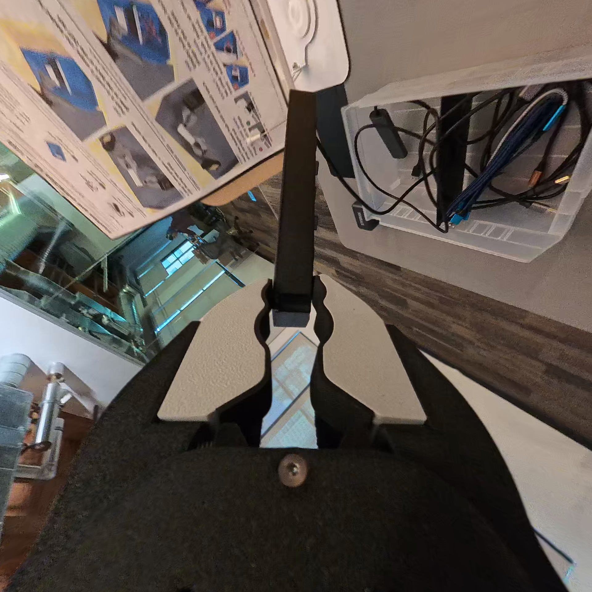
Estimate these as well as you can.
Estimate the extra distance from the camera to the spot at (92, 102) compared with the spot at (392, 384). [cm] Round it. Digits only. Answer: 27
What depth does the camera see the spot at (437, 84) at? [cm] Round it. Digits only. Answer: 30
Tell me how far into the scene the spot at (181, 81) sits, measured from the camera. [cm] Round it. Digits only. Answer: 35
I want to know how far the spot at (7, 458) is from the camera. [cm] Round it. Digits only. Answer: 149
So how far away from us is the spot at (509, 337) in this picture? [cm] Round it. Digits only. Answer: 169
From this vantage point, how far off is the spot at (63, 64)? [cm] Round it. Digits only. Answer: 31
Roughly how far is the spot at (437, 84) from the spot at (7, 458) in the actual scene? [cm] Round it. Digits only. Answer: 256
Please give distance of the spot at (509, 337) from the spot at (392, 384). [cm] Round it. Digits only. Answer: 217
